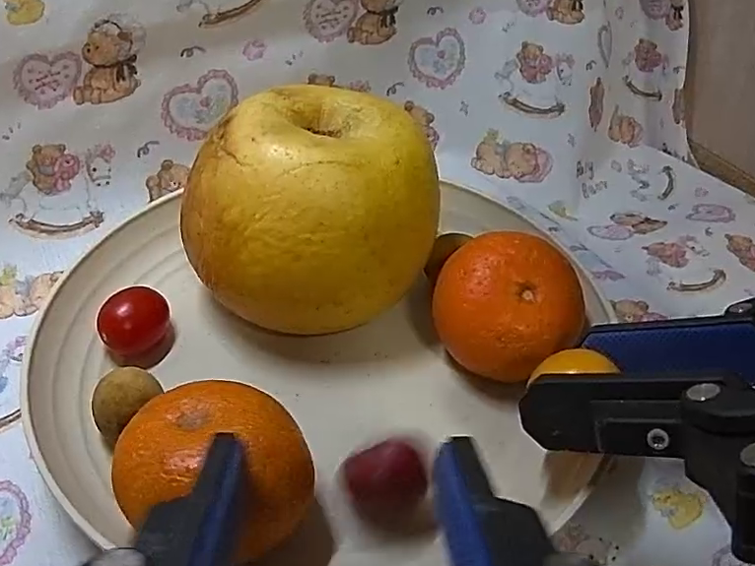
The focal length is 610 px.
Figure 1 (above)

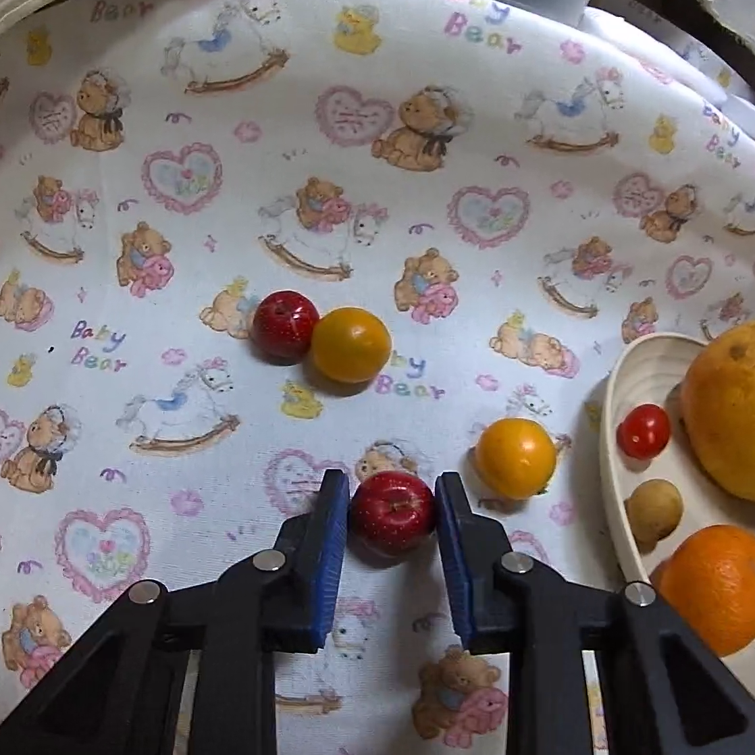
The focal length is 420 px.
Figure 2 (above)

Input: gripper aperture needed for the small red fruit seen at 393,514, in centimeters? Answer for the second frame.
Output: 2.4 cm
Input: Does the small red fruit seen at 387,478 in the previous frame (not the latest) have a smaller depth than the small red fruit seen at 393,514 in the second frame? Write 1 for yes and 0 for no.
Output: 0
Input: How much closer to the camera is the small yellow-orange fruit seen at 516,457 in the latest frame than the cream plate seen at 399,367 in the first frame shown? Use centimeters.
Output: 7.6 cm
